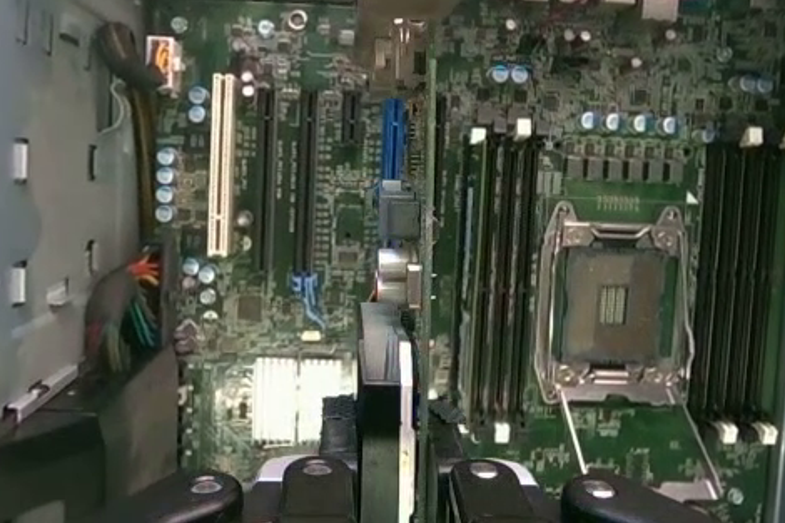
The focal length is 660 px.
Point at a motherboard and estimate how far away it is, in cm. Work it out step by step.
Location: (598, 121)
Endpoints: (157, 214), (779, 256)
Apparent span = sqrt((779 - 157)^2 + (256 - 214)^2) = 623 px
Real span ≈ 31.1 cm
Depth = focal length * real span / apparent span = 660 * 31.1 / 623 = 32.9 cm
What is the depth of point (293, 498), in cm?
9.6
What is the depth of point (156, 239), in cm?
30.7
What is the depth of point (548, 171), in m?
0.33
